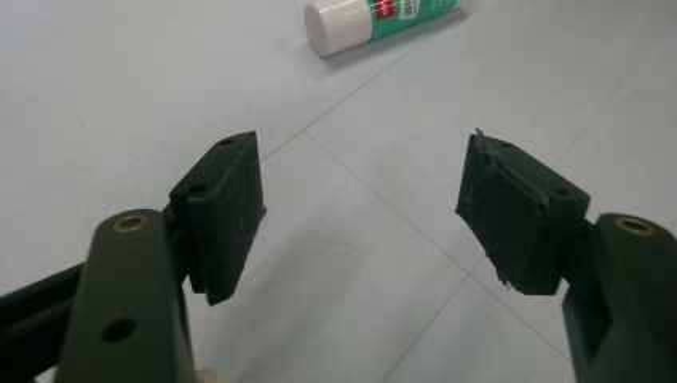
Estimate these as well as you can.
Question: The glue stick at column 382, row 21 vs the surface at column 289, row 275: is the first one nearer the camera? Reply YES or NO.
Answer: NO

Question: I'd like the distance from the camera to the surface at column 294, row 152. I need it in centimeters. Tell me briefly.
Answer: From the lens, the surface at column 294, row 152 is about 15.3 centimeters away.

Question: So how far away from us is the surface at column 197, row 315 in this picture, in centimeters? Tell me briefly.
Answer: Along the camera's viewing axis, the surface at column 197, row 315 is 12.0 centimeters out.

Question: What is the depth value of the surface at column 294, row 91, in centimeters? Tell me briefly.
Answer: In this image, the depth of the surface at column 294, row 91 is roughly 17.0 centimeters.

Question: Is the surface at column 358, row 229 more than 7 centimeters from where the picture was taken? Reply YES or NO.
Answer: YES

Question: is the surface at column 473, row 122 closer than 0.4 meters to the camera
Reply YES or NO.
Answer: YES

